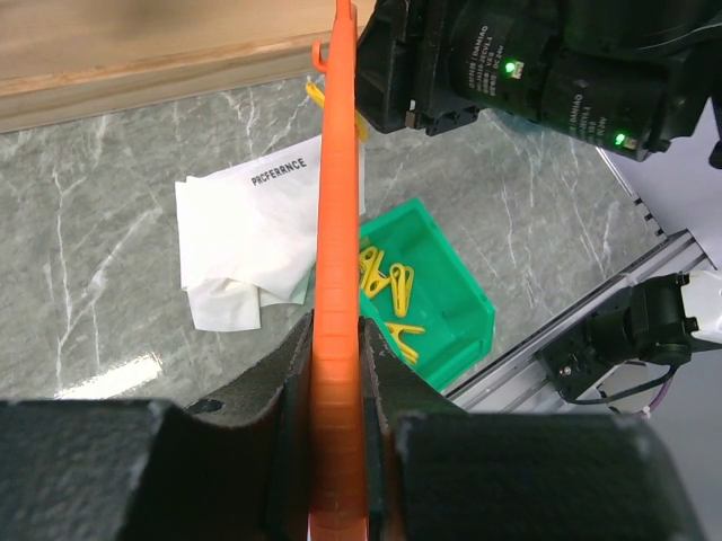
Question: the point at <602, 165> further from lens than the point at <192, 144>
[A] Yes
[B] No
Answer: A

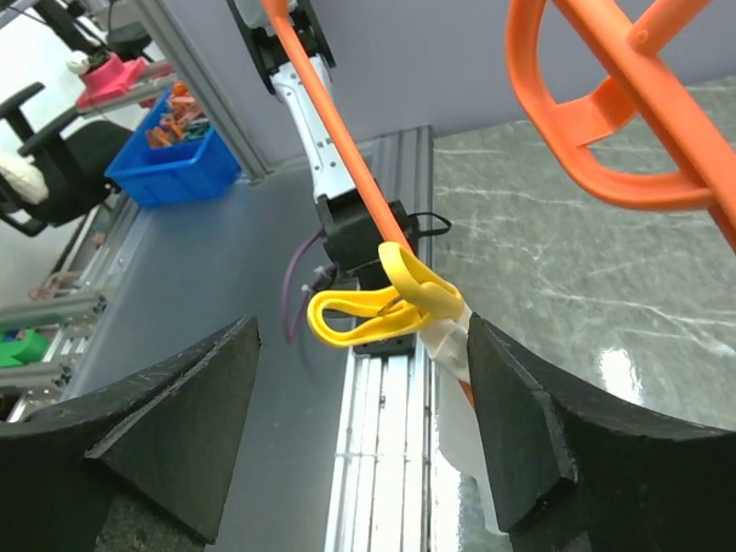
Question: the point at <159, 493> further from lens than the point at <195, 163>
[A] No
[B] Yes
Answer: A

